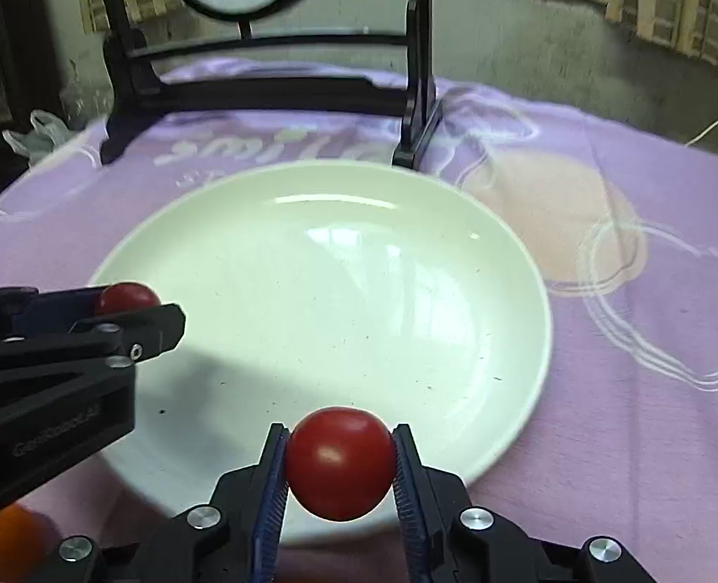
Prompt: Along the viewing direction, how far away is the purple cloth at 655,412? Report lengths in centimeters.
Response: The purple cloth at 655,412 is at a depth of 18.3 centimeters.

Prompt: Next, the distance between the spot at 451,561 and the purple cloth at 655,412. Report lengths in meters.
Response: The distance of the spot at 451,561 from the purple cloth at 655,412 is about 0.185 meters.

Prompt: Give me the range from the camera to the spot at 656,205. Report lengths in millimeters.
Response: The spot at 656,205 has a depth from the camera of 300 millimeters.

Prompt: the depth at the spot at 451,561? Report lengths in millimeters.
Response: The distance between the lens and the spot at 451,561 is 65 millimeters.

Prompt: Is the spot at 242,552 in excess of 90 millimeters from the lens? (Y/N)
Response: N

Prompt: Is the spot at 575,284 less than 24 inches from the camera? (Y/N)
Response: Y

